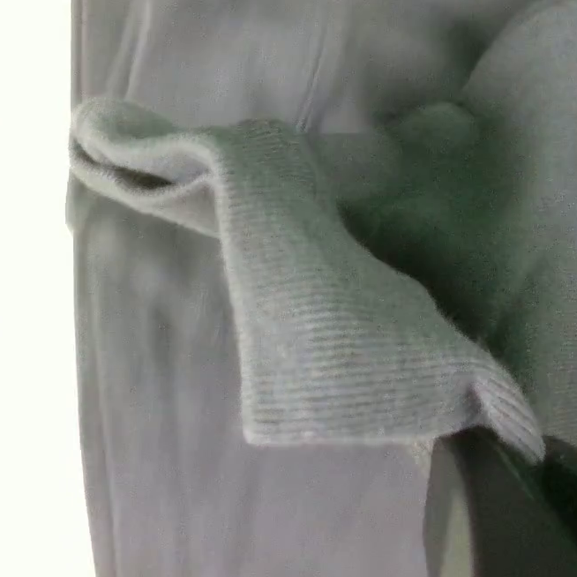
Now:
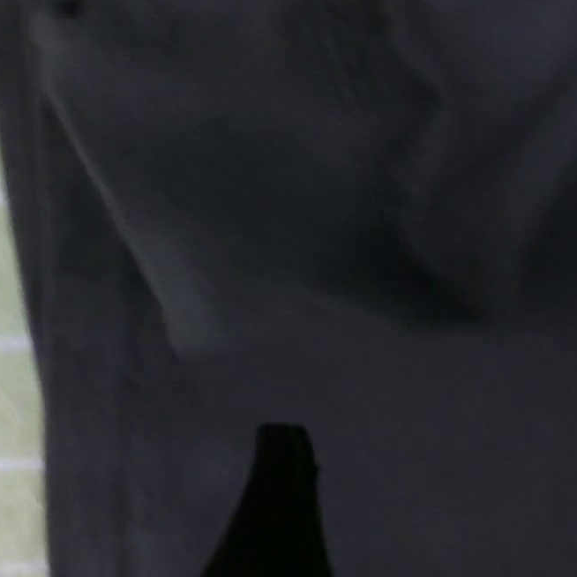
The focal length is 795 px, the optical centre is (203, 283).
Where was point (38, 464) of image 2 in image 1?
out of view
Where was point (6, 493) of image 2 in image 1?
out of view
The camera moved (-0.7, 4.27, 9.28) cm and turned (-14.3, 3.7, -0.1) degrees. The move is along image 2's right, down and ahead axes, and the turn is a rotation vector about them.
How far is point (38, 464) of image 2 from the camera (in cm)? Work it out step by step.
In image 1: out of view, so can't triangulate
Depth ≈ 21.3 cm
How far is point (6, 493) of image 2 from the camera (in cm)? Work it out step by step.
In image 1: out of view, so can't triangulate
Depth ≈ 21.7 cm
